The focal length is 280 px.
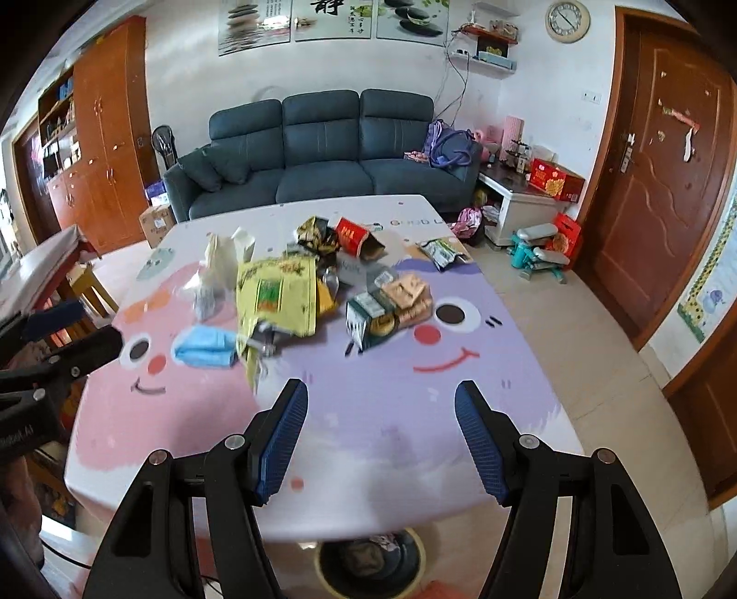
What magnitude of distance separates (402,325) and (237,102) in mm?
2659

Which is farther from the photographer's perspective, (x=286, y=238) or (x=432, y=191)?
(x=432, y=191)

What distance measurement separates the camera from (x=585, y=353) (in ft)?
4.247

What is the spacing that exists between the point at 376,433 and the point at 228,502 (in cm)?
26.4

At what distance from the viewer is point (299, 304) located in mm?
371

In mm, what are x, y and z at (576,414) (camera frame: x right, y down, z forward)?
(951, 503, 1042)

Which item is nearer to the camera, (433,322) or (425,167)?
(433,322)

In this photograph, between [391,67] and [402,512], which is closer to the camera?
[402,512]

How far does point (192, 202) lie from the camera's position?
5.009 ft

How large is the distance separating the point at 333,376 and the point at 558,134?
2311mm

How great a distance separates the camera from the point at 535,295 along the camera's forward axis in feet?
5.254

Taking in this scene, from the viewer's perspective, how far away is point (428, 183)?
1.850 metres

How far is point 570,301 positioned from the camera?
5.215 ft

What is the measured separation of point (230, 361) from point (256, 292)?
4.02 inches

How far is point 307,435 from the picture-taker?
0.290 meters

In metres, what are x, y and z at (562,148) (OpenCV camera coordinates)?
(1.380, -1.206, 1.521)

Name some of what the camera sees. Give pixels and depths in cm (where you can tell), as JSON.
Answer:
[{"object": "blue sofa", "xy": [323, 147], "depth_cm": 190.9}, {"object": "table", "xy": [415, 378], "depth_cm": 34.8}, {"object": "blue face mask", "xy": [205, 347], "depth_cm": 34.0}, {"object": "dark trash bin", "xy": [371, 562]}, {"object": "red packet", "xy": [353, 235], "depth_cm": 48.7}, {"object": "yellow bag", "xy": [279, 295], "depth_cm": 36.8}]

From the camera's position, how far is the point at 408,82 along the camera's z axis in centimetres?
195.9
